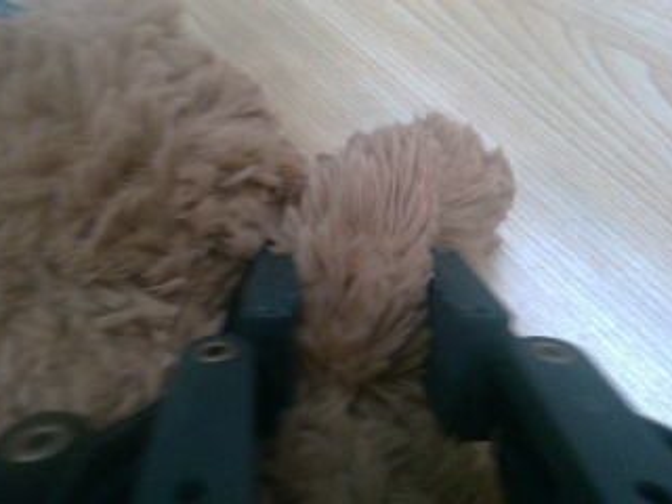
- Which lies at a shorter distance from the camera: pixel (418,225) or pixel (269,131)?
= pixel (418,225)
- What depth would a depth sensor at the camera report for pixel (59,135), in cm? A rough figure will do. Just the number.
= 11
- From this vantage point, how far off is the furry limb at (387,253), in cm? A rough figure will do. Just the number.
= 9
- How far away from the viewer does pixel (360,89) sit, in cm? A rough figure will do. Just the number.
= 20
- What is the depth separation between pixel (162,74) and pixel (580,148), the farther of the two, in cm? A rough figure will do. Just the number.
= 4
- I want to know how far pixel (637,160) is from the camera. Use cm. A rough figure will do. Just the number.
= 16
- For the log: distance between the furry limb at (387,253) and pixel (269,131), in cm? A rough figure will do. Just the number.
= 5
